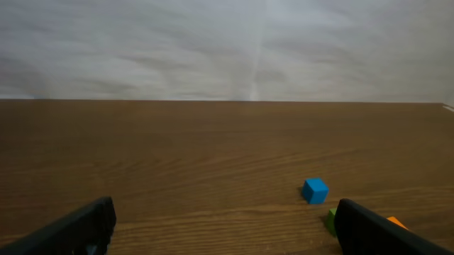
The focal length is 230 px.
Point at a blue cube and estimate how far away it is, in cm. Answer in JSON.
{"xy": [316, 190], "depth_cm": 34.0}
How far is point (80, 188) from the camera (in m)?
0.329
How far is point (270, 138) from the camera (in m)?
0.509
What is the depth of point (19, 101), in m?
0.541
